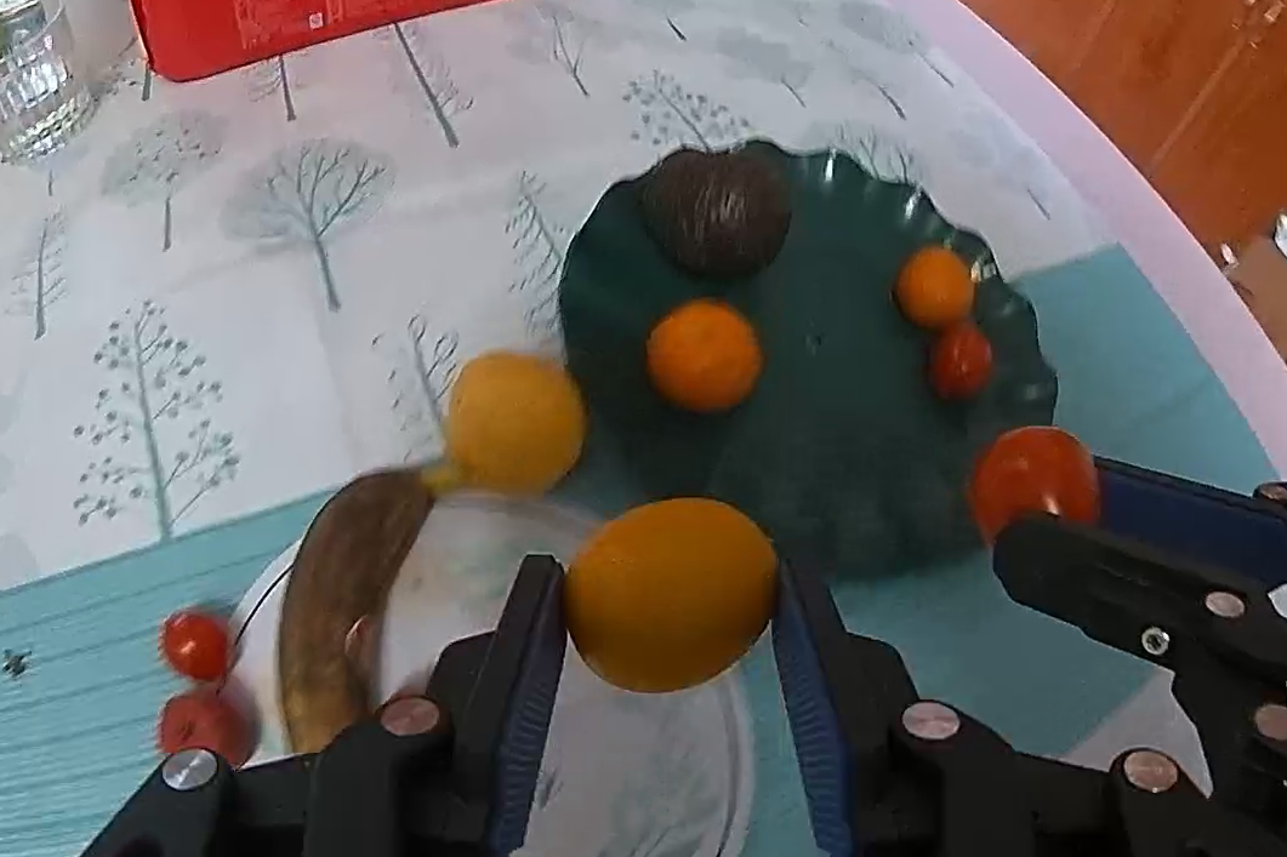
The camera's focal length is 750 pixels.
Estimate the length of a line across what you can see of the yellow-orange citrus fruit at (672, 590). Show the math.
Actual size ~ 3.1 cm
Edges: (659, 501), (687, 687)
Size in the image = sqrt((687 - 659)**2 + (687 - 501)**2) = 188 px
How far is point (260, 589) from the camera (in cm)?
25.0
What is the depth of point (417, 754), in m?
0.07
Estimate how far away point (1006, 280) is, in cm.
40.6
